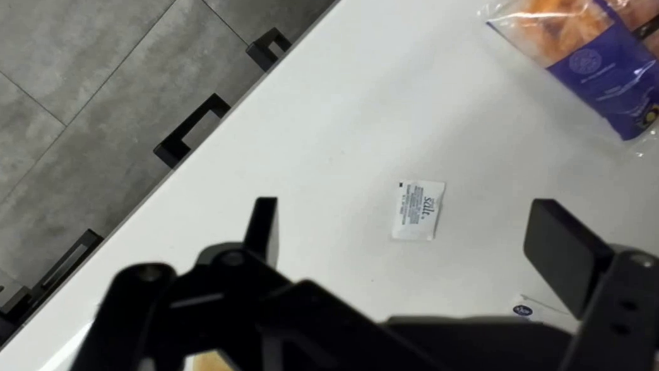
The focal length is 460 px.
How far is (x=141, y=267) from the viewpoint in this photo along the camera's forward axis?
0.106 meters

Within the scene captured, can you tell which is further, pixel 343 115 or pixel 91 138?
pixel 91 138

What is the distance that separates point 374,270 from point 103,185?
107.0 centimetres

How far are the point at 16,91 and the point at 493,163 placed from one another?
118.2 centimetres

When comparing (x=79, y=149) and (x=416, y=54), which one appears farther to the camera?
(x=79, y=149)

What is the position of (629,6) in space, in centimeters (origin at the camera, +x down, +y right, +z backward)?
(-7.9, 13.2, -20.7)

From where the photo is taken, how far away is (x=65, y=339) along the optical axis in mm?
297

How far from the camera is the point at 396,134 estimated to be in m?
0.255

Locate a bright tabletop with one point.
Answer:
[316,132]

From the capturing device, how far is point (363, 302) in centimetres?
29.5

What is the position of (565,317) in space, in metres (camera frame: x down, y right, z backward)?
(0.084, 0.151, -0.305)

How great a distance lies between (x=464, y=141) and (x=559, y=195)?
6.7cm

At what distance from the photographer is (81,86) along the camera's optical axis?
3.527ft

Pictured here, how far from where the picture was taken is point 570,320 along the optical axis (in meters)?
0.306

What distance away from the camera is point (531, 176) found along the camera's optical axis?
0.879ft

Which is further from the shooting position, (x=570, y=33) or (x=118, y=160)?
(x=118, y=160)

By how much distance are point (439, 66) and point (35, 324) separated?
0.957ft

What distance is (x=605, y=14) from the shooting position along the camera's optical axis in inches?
8.28
